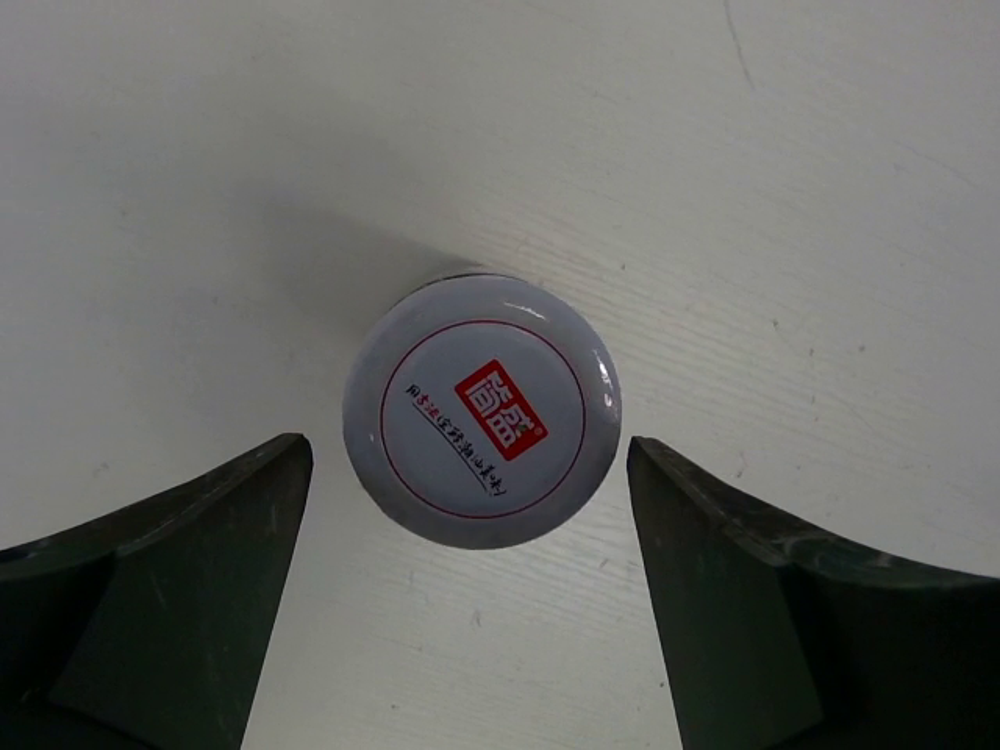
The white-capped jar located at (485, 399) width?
about 2.4 in

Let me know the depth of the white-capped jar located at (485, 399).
about 5.2 in

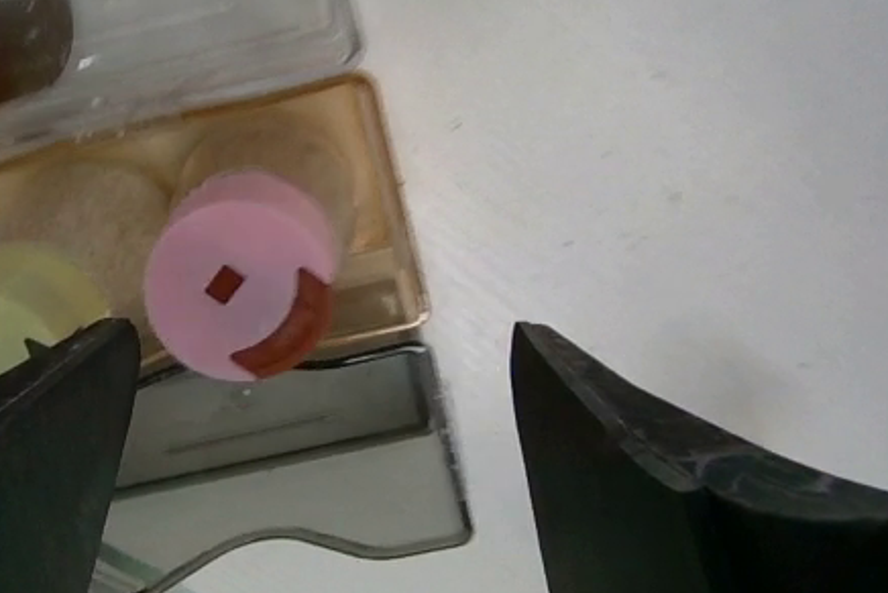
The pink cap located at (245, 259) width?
about 1.7 in

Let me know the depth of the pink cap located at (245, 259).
about 7.6 in

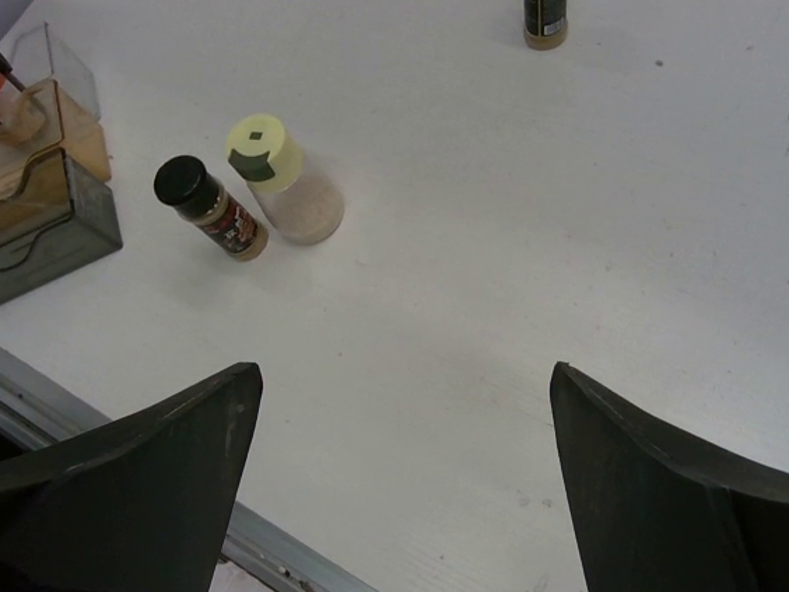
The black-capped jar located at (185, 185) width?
about 1.3 in

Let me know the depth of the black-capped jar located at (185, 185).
about 15.2 in

